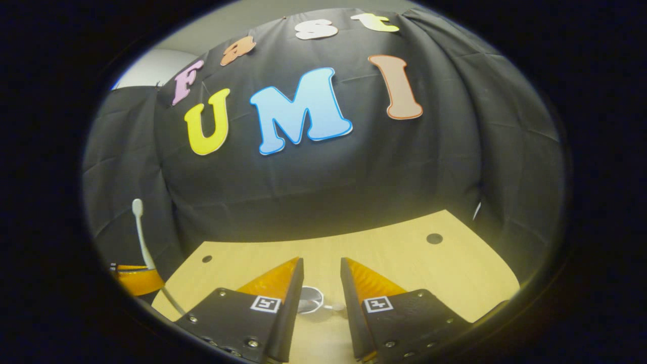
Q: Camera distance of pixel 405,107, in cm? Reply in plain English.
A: It's 45.4cm away.
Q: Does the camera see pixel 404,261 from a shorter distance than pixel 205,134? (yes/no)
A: yes
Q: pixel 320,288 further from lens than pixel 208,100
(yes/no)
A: no
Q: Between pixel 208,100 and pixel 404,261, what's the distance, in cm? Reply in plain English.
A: ~103.5cm
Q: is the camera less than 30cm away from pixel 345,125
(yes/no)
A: no
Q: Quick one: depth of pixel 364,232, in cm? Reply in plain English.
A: Around 54.9cm.
